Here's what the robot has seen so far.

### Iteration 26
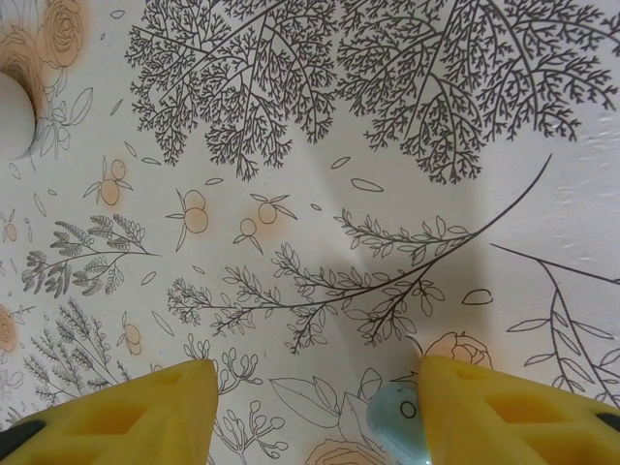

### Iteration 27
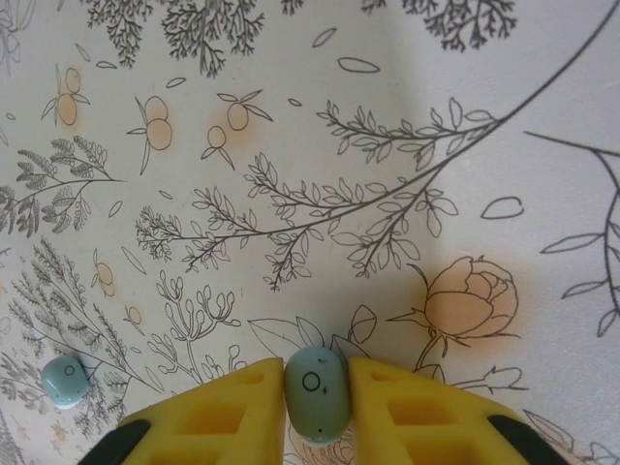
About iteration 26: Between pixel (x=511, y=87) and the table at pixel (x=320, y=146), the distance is 48 millimetres.
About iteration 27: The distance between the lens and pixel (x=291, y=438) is 111 millimetres.
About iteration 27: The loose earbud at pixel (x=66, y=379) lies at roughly 164 millimetres from the camera.
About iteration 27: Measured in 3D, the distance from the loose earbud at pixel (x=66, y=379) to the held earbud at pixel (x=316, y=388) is 136 millimetres.
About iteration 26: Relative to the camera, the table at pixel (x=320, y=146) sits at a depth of 105 millimetres.
